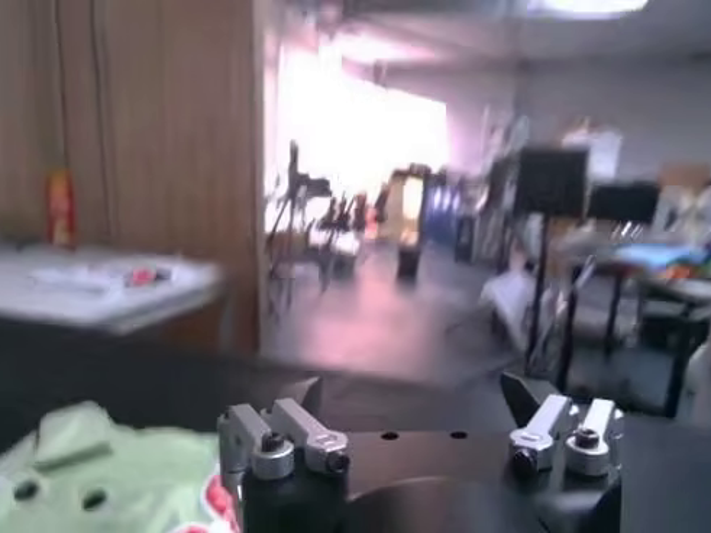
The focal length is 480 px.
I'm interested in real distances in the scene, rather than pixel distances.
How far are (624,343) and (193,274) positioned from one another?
3197 mm

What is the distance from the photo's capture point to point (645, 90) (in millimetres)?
5953

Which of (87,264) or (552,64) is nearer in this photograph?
(87,264)

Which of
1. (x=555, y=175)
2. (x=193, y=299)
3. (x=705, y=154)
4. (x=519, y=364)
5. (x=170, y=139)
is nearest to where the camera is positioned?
(x=193, y=299)

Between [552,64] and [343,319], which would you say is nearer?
[343,319]

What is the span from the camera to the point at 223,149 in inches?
57.97

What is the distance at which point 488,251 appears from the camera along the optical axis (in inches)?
246.07

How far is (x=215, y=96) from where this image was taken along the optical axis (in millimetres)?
1460

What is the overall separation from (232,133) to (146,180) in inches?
12.79

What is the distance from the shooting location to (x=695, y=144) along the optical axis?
19.542ft

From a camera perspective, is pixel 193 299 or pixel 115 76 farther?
pixel 115 76

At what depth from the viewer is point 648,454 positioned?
444 mm

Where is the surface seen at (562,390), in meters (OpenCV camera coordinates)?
(0.954, 0.570, 2.117)

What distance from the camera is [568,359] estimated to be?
208.6cm

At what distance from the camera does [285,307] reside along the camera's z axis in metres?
3.968

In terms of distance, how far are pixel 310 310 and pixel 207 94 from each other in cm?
259.9

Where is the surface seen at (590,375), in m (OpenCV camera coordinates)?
(1.375, 0.640, 2.682)

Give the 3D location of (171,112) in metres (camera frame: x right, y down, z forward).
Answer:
(-0.558, -0.469, 1.500)

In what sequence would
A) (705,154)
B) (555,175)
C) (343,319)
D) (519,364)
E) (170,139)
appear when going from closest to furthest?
(170,139) < (555,175) < (519,364) < (343,319) < (705,154)

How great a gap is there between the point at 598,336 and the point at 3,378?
3.587 meters

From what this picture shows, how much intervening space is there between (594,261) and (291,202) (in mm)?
3378

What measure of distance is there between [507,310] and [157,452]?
2.913 meters

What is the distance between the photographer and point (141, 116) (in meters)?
1.527
